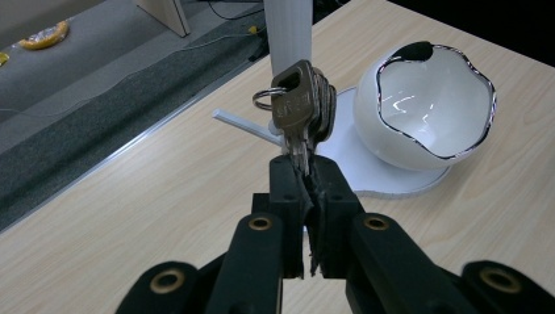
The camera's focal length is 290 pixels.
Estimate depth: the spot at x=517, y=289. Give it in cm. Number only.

5.4

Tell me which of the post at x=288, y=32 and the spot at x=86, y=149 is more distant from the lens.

spot at x=86, y=149

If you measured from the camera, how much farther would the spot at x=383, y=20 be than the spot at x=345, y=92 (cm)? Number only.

10.5

